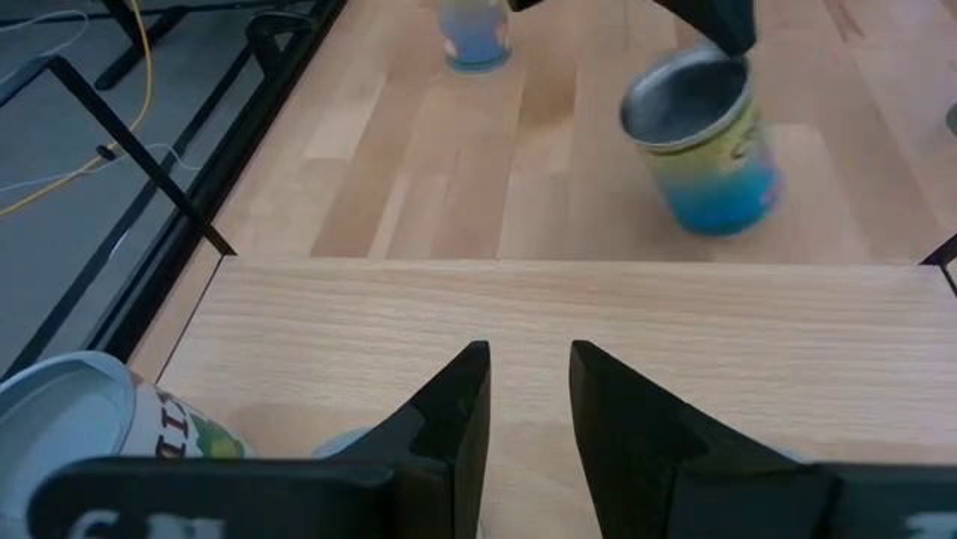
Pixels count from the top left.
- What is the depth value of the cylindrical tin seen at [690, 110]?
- About 25.6 centimeters.
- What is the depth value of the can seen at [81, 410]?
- About 16.8 centimeters.
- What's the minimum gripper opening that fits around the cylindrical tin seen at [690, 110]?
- About 6.2 centimeters.
